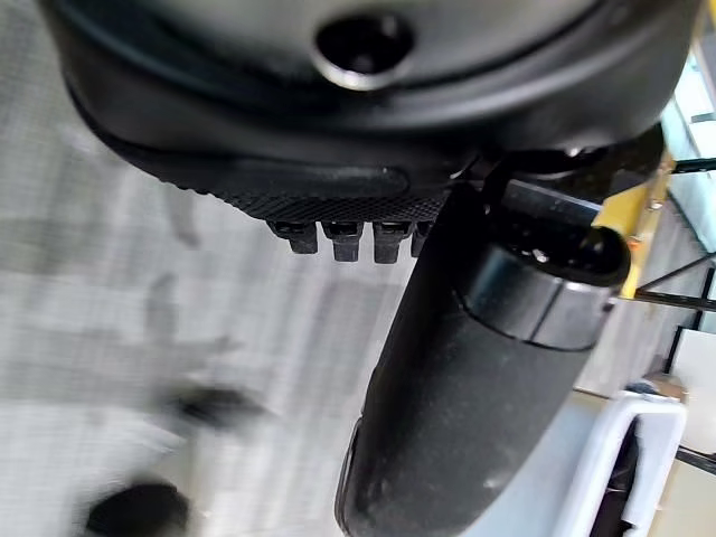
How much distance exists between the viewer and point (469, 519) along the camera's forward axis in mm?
81

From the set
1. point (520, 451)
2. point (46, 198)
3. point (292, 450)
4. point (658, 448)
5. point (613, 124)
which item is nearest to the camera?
point (613, 124)

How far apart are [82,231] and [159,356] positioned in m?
0.22

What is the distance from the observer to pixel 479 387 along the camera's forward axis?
6.6cm

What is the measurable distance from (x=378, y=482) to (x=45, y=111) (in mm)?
610

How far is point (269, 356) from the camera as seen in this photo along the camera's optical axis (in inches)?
26.38

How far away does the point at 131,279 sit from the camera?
0.52m

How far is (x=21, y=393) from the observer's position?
18.63 inches

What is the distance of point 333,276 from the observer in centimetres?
70.9

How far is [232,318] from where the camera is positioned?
0.61 metres

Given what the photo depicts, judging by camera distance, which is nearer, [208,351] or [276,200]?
[276,200]

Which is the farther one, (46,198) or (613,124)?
(46,198)

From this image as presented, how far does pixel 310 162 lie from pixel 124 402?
0.66m

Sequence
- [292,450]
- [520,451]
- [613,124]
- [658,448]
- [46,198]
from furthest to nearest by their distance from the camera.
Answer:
[292,450] → [658,448] → [46,198] → [520,451] → [613,124]

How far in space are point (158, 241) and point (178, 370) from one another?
223 mm

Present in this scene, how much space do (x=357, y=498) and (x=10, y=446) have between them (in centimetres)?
67.2

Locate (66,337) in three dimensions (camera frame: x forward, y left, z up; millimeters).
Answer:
(491, 446, -79)

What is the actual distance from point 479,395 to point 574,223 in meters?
0.04

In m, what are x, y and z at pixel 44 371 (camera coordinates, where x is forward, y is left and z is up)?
(0.483, 0.474, -0.128)

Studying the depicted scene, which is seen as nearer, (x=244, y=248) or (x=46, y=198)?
(x=46, y=198)

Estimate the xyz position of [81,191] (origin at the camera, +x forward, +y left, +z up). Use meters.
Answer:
(0.465, 0.404, 0.125)

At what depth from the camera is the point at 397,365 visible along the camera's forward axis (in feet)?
0.25

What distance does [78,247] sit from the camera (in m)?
0.48
